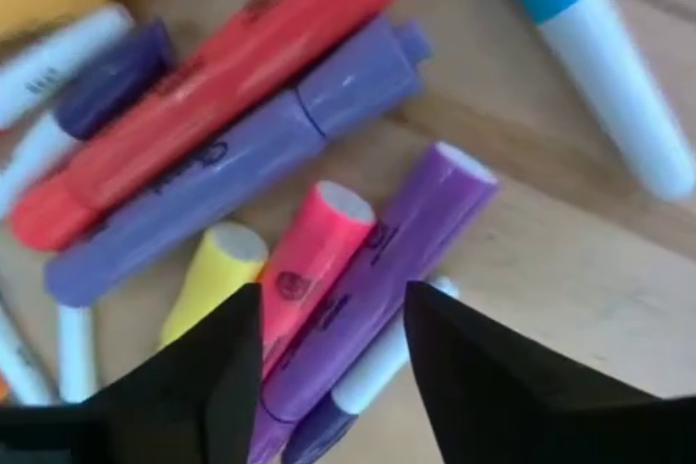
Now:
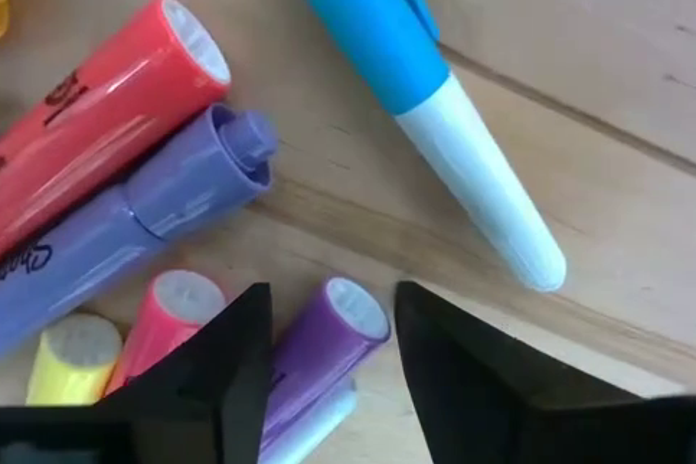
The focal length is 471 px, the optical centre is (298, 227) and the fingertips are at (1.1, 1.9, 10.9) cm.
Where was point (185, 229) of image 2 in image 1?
[346, 128]
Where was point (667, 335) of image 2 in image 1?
out of view
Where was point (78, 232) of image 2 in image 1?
[252, 130]
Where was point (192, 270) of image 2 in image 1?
[338, 182]
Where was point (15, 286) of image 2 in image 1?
[190, 181]
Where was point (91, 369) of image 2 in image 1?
[245, 264]
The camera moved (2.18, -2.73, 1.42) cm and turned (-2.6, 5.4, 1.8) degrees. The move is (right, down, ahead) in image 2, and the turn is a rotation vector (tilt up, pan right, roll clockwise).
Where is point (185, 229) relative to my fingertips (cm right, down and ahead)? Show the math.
Same point in image 1: (346, 128)
Lens distortion: small
Corrected for the turn = (346, 128) rotated by (2.6, -5.4, -1.8) degrees = (298, 105)
Parallax in y = 105 - 229 = -124 px
Pixels from centre = 105 - 227 = -122 px
Depth = (focal length · move down - pixels from centre · move ahead) / parallax = (471 · (-2.73) - (-122) · 1.42) / (-124) = (-1285.83 - (-173.24)) / (-124) = -1112.59 / (-124) = 9.0 cm
Right of the camera = (x - centre x) · depth / focal length = (185 - 298) · 9.0 / 471 = -2.2 cm
Down from the camera = (y - centre y) · depth / focal length = (229 - 227) · 9.0 / 471 = 0.0 cm
From the fingertips = (right, down, depth) - fingertips = (-2.2, 0.0, 9.0) - (1.1, 1.9, 10.9) = (-3.3, -1.9, -1.9) cm
Is that point where the fingertips would close? no
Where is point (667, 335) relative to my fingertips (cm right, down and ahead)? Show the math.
Same point in image 1: out of view, so can't triangulate
Depth by eye ≈ 10.6 cm
Right of the camera ≈ 8.5 cm
Down from the camera ≈ 2.5 cm
From the fingertips = (right, down, depth) - fingertips = (8.5, 2.5, 10.6) - (1.1, 1.9, 10.9) = (7.4, 0.6, -0.3) cm
Is that point where the fingertips would close? no
